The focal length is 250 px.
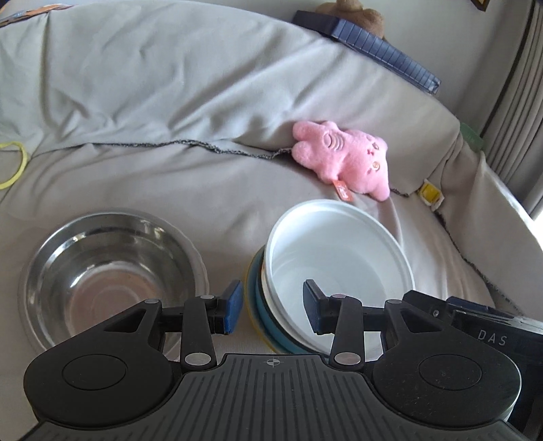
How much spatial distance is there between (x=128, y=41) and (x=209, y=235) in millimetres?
377

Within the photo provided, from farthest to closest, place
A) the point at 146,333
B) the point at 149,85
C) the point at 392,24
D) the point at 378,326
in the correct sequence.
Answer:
the point at 392,24
the point at 149,85
the point at 378,326
the point at 146,333

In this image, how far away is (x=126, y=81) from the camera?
356mm

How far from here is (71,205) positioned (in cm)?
27.7

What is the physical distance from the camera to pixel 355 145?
48.3cm

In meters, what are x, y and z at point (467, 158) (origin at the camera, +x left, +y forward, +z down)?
(-0.589, 0.586, -0.200)

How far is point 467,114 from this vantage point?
30.94 inches

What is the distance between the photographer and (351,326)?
0.257 ft

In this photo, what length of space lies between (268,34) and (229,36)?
7.2 centimetres

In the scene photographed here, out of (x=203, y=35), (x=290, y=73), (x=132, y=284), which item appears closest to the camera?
(x=132, y=284)

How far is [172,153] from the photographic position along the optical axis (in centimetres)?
41.6

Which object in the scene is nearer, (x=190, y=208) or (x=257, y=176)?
(x=190, y=208)

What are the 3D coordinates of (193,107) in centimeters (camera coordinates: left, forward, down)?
(14.9, 42.8, -22.0)

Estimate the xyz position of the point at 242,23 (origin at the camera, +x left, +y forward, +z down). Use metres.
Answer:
(0.053, 0.348, -0.360)

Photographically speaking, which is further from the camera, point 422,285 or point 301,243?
point 422,285

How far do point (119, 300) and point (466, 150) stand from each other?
90.6 cm

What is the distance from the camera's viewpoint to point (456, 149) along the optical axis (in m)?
0.614

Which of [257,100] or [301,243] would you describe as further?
[257,100]

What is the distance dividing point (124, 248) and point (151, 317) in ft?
0.603

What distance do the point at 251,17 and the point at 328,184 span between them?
0.363 metres

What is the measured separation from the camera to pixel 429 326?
0.069 meters

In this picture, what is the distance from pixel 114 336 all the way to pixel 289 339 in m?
0.141

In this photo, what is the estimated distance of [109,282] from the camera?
8.52 inches
